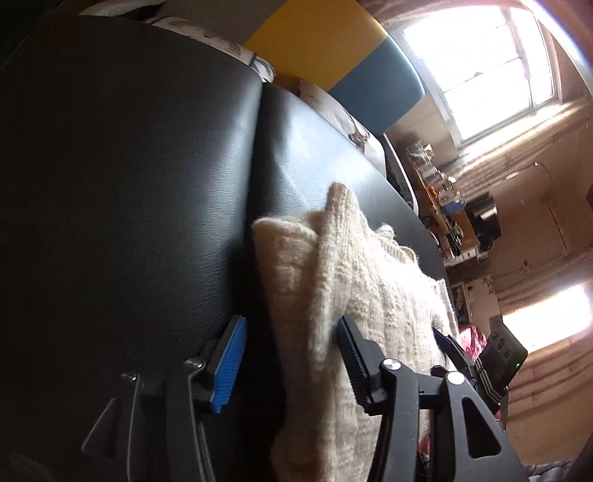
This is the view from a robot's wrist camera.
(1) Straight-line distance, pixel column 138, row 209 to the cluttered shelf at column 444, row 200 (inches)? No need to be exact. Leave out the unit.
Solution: 72
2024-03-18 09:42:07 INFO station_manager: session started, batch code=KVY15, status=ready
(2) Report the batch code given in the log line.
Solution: KVY15
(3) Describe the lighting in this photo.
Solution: Bright, overexposed windows light the room from the right, while the left side is quite dark.
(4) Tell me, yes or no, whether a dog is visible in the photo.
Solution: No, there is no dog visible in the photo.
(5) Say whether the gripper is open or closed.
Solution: The gripper is open, with its fingers spread apart.
